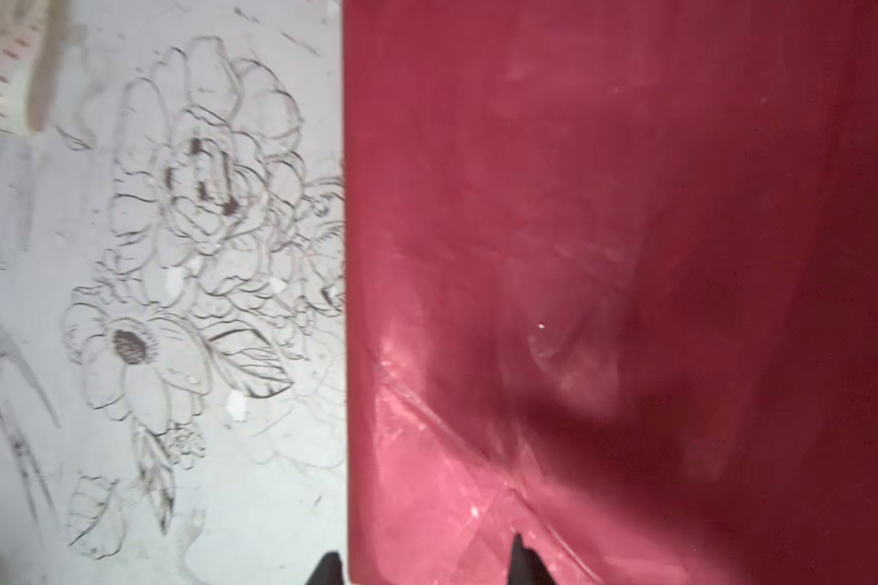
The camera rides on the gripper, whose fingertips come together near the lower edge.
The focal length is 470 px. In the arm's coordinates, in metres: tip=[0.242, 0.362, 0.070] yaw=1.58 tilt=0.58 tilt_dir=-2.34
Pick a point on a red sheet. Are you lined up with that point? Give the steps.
Red sheet: pixel (710, 229)
Spot straight below the gripper: (500, 468)
Gap right in the picture ≈ 0.055 m
Gap up in the picture ≈ 0.068 m
Picture right, in the arm's axes = (cos(yaw), sin(yaw)) = (cos(1.58), sin(1.58)) = (-0.009, 1.000)
Picture up, in the arm's axes = (-sin(yaw), cos(yaw)) = (-1.000, -0.009)
Move = gap right * picture right + gap up * picture up = 0.055 * (-0.009, 1.000) + 0.068 * (-1.000, -0.009) = (-0.068, 0.054) m
Target = tip + move = (0.242, 0.362) + (-0.068, 0.054) = (0.174, 0.416) m
Distance to move = sqrt((-0.068)^2 + 0.054^2) = 0.087 m
Lined up (within 0.02 m)? 0.087 >= 0.02, so no
